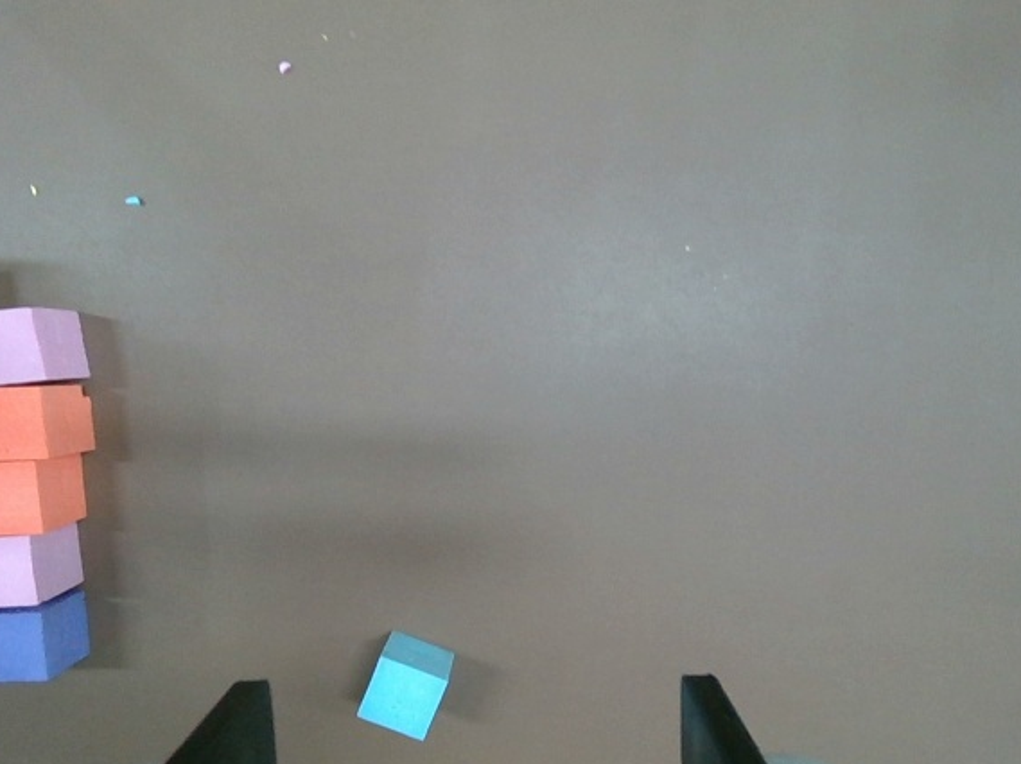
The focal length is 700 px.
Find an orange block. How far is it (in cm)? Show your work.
Position in the image: (24, 422)
Edges: (30, 385), (33, 457)
Span in pixels = √((33 - 30)² + (457 - 385)²) = 72 px
True span ≈ 5.8 cm
Distance = focal length · true span / span in pixels = 700 · 5.8 / 72 = 56.4 cm
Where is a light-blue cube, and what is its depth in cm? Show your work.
Position in the image: (415, 668)
Edges: (390, 728), (424, 643)
Span in pixels = √((424 - 390)² + (728 - 643)²) = 92 px
True span ≈ 7.5 cm
Distance = focal length · true span / span in pixels = 700 · 7.5 / 92 = 57.1 cm
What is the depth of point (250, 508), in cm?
62.6
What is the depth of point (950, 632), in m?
0.637
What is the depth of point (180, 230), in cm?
59.9
